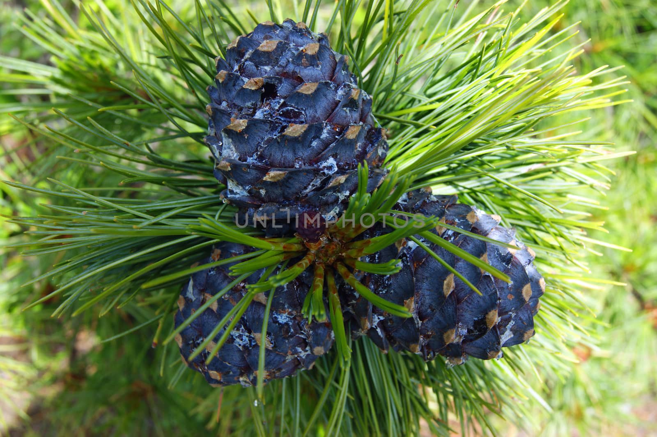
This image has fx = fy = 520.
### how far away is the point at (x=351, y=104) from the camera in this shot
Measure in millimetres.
155 mm

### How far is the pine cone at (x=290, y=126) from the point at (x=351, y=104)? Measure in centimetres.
2.1 cm

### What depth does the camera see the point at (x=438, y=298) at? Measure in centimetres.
16.2 cm

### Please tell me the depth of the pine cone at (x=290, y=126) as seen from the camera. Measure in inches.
5.8 in

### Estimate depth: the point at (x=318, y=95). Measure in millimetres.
151 mm

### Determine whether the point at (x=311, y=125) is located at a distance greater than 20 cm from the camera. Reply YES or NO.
NO

